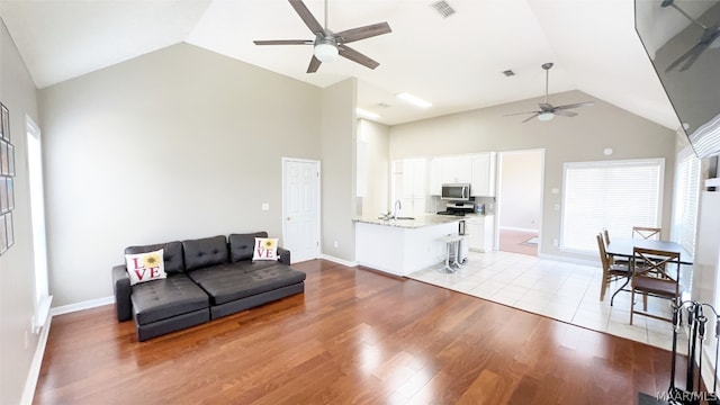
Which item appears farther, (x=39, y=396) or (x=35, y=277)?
(x=35, y=277)

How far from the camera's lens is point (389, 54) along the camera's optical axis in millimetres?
4242

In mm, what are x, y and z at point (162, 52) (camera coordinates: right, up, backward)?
(-2766, 2104, -3979)

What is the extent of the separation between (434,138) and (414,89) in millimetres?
2386

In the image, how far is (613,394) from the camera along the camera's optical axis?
2164 millimetres

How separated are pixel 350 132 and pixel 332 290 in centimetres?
291

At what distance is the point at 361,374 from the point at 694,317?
7.02 ft

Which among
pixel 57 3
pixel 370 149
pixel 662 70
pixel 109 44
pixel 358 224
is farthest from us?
pixel 370 149

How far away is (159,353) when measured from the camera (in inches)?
105

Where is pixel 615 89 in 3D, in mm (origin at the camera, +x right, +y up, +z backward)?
(3581, 1582, -3973)

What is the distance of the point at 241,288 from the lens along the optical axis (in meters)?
3.47

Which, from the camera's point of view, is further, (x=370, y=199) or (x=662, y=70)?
(x=370, y=199)

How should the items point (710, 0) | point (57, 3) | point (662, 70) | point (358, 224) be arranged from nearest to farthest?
point (710, 0) → point (662, 70) → point (57, 3) → point (358, 224)

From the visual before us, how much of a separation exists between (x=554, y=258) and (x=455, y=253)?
2.27m

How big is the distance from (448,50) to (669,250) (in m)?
3.78

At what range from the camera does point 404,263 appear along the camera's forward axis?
4.82 meters

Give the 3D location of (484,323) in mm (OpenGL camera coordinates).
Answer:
(1429, -1390, -3264)

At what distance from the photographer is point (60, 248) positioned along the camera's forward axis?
340 centimetres

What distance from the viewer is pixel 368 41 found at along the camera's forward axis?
151 inches

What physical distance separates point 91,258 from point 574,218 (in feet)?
26.4

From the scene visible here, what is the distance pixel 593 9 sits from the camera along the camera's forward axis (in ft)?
7.61

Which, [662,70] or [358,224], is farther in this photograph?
[358,224]

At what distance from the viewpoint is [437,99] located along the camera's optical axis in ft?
20.5
